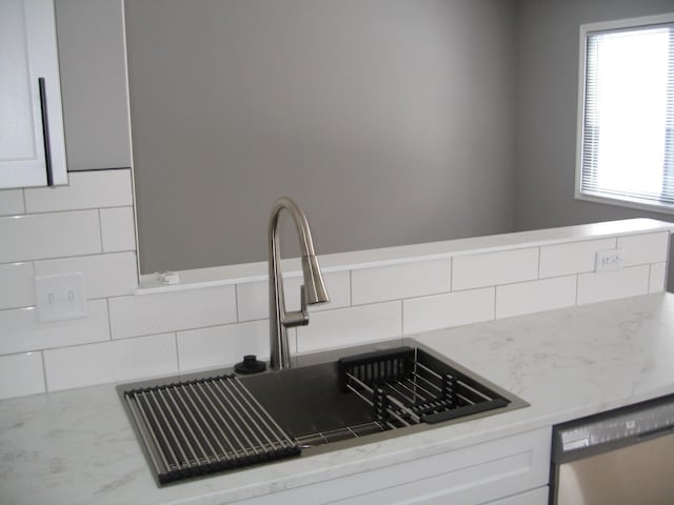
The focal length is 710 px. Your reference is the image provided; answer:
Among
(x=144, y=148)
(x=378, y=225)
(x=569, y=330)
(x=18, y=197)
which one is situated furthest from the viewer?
(x=378, y=225)

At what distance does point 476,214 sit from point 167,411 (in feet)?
16.0

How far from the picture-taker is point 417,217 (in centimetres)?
576

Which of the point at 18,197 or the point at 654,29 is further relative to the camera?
the point at 654,29

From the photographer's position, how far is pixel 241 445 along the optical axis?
4.43 ft

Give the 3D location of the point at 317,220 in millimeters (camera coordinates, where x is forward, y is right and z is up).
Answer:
(5359, -148, 244)

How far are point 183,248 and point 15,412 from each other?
347 cm

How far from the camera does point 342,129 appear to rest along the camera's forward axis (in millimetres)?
5352

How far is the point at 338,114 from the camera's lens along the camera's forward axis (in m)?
5.31

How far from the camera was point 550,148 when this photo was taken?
232 inches

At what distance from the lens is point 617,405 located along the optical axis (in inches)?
61.1

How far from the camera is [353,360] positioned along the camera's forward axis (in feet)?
5.88

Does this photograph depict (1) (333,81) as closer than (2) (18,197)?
No

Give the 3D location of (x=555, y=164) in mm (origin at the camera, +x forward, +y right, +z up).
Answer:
(5867, 1817, 731)

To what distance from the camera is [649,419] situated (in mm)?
1605

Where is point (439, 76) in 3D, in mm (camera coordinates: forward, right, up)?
(5715, 832, 1429)

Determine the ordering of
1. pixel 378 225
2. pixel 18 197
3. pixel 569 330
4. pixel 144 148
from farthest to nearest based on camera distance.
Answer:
pixel 378 225, pixel 144 148, pixel 569 330, pixel 18 197

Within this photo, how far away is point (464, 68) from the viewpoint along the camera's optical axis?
229 inches

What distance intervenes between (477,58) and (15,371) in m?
5.08

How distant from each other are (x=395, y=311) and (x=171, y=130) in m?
3.27

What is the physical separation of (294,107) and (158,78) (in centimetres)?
99

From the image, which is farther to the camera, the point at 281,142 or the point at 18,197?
the point at 281,142

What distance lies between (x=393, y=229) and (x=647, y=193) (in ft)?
6.24
